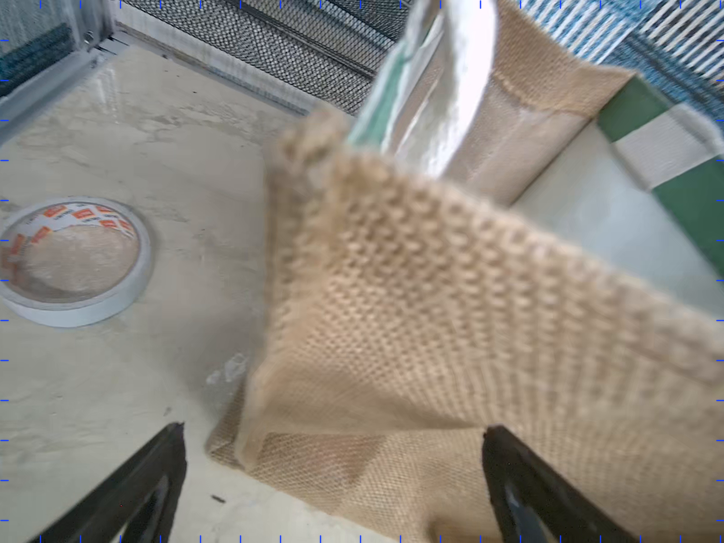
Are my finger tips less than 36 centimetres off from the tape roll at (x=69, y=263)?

Yes

